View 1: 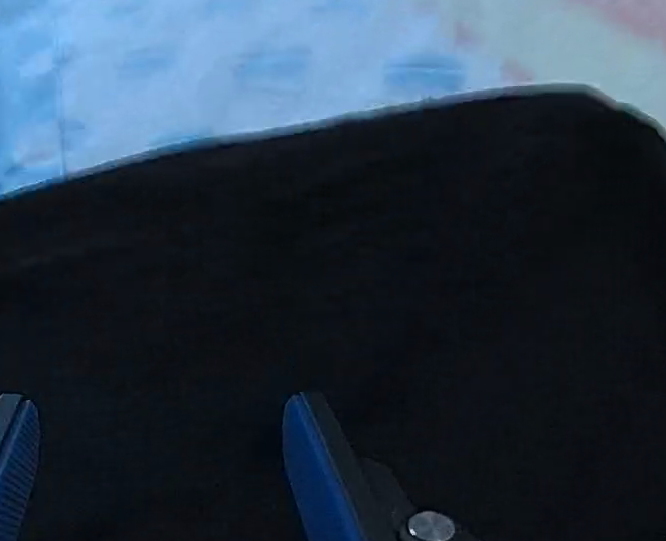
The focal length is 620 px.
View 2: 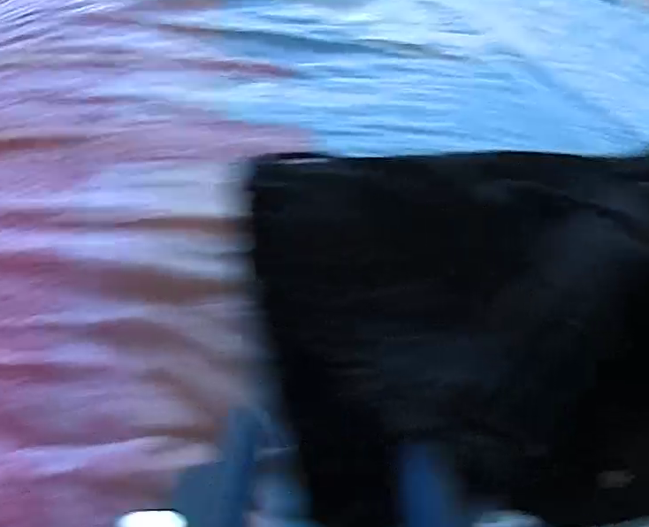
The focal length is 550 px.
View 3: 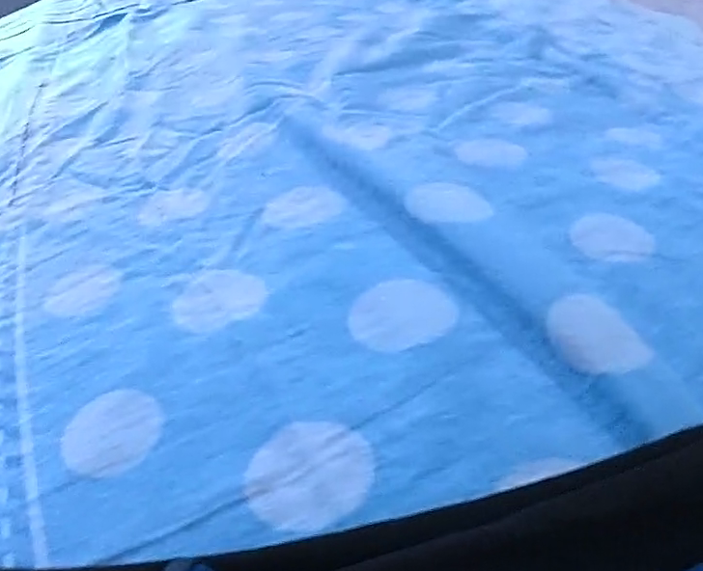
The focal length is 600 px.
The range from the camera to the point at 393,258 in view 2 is 20 centimetres.
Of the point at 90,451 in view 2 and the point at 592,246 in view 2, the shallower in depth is the point at 90,451 in view 2.
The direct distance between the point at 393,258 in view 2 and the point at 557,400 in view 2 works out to 8 centimetres.
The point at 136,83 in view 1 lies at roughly 23 centimetres from the camera.
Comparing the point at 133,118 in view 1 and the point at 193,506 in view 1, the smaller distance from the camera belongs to the point at 193,506 in view 1.
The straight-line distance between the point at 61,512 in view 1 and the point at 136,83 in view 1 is 17 centimetres.
